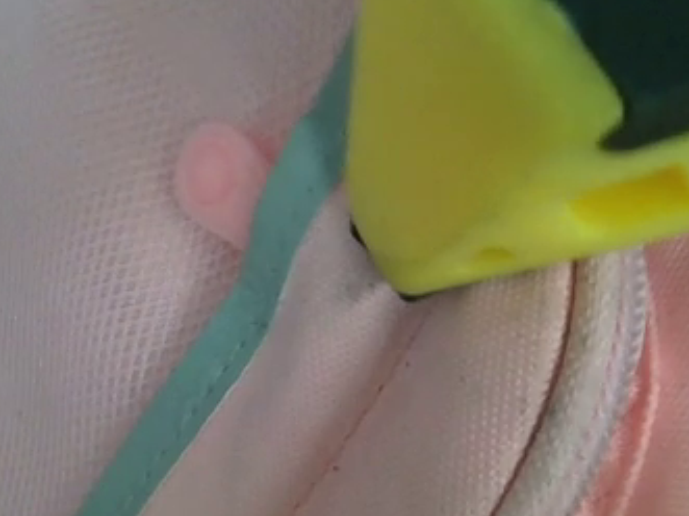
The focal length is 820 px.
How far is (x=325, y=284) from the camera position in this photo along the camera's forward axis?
0.371ft

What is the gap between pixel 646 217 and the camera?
67mm

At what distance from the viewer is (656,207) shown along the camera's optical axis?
0.215 feet

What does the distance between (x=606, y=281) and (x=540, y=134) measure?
0.04m

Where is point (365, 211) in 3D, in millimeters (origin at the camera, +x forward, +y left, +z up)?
(87, -2, 5)

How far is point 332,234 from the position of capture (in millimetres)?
113

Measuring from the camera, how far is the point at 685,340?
0.10m

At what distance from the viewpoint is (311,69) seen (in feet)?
0.45

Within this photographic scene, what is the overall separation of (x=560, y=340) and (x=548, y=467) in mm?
14

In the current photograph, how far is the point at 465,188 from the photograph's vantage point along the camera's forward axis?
2.65 inches

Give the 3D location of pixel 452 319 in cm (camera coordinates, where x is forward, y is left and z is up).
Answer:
(10.1, -1.3, -0.8)

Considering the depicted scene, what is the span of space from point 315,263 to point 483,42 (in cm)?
5.8

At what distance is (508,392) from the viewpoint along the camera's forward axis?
0.305 feet

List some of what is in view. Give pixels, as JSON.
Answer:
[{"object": "student bag", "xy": [13, 371]}]
